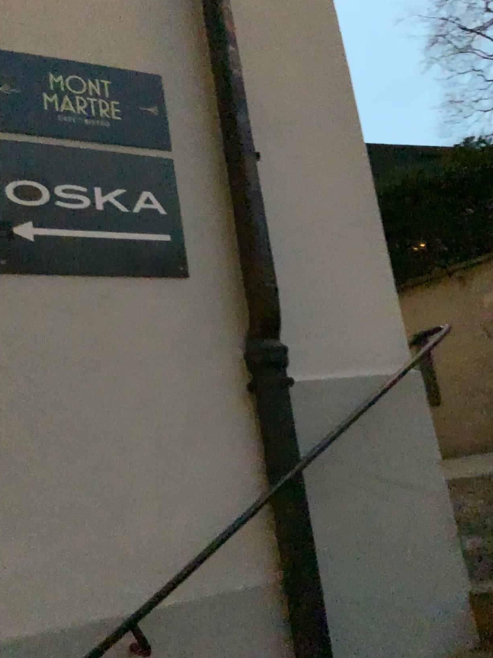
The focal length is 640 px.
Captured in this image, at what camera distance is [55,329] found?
1.72 metres

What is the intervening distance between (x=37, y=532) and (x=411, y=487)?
1.17 metres

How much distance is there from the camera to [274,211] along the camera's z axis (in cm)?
217

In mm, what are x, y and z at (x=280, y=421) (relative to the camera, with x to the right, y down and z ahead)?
(97, 269, 1862)

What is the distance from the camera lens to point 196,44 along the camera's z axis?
2229 mm

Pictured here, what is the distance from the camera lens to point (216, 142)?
2128 millimetres

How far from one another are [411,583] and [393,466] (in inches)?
13.8

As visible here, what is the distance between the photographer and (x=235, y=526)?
5.90 feet

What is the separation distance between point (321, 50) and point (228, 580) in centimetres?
195

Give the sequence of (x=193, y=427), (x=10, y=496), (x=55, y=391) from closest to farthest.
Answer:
1. (x=10, y=496)
2. (x=55, y=391)
3. (x=193, y=427)

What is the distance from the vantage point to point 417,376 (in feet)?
7.24

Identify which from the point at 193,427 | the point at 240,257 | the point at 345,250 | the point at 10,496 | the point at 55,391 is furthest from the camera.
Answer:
the point at 345,250

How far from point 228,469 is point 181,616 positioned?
1.34 feet

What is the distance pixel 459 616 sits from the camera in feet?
6.53

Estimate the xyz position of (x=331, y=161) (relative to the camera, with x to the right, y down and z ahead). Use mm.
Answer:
(309, -614, 2353)

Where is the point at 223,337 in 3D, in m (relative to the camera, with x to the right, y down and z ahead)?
(-0.07, 0.03, 1.95)

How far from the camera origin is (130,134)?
78.2 inches

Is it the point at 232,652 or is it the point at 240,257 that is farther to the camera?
the point at 240,257

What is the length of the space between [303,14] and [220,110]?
2.27ft

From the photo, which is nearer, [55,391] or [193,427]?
[55,391]

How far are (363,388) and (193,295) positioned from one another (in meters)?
0.64

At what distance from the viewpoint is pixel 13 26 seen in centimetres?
192

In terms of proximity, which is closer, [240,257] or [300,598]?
[300,598]
